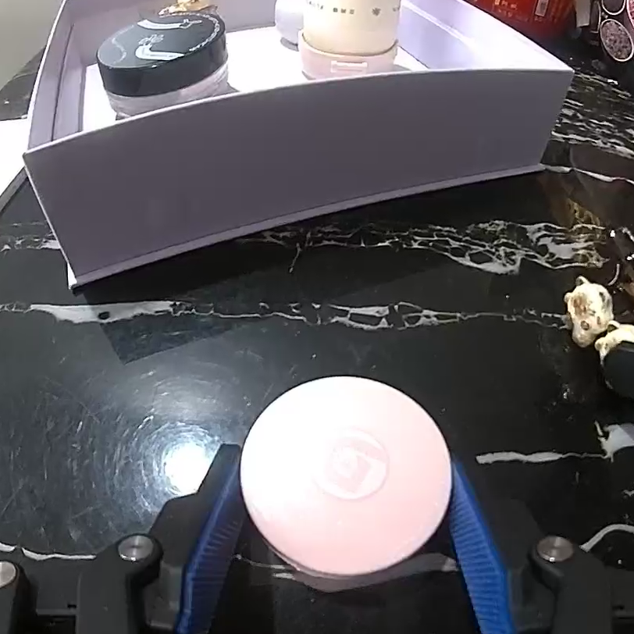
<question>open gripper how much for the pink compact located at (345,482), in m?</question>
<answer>Approximately 0.049 m.</answer>
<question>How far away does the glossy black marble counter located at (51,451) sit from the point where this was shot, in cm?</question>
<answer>Approximately 12.3 cm.</answer>
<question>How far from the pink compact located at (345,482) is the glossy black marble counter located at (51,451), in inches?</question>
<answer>The distance is about 3.6 in.</answer>
